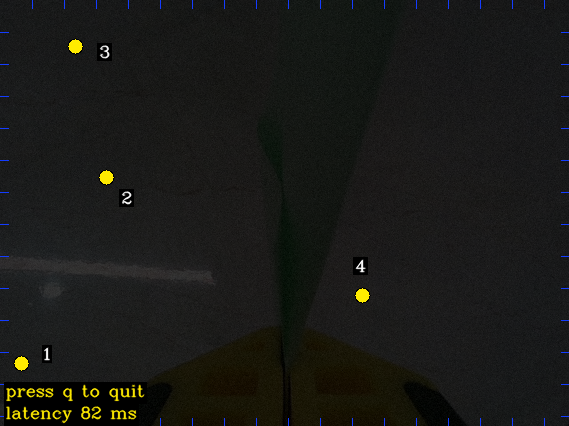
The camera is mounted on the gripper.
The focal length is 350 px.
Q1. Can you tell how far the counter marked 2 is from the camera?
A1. Roughly 17.1 centimetres

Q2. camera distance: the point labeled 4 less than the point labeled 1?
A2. No

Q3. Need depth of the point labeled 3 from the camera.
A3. Roughly 15.1 centimetres

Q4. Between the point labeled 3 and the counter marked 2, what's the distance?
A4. Roughly 5.9 centimetres

